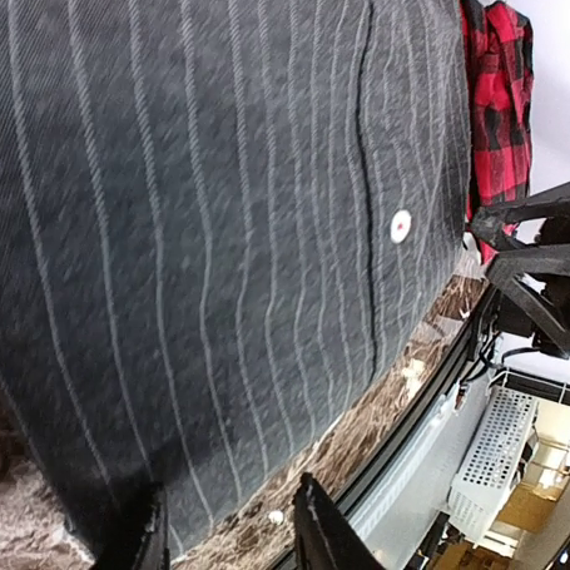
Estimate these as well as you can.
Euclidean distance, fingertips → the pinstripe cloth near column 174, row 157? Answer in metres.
0.080 m
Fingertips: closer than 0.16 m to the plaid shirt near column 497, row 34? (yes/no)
no
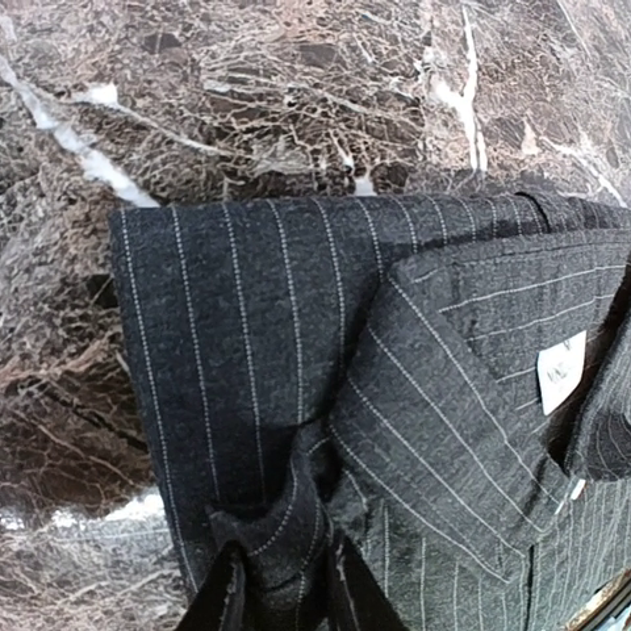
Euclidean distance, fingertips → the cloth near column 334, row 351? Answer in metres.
0.049 m
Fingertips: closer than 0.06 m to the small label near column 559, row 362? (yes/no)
no
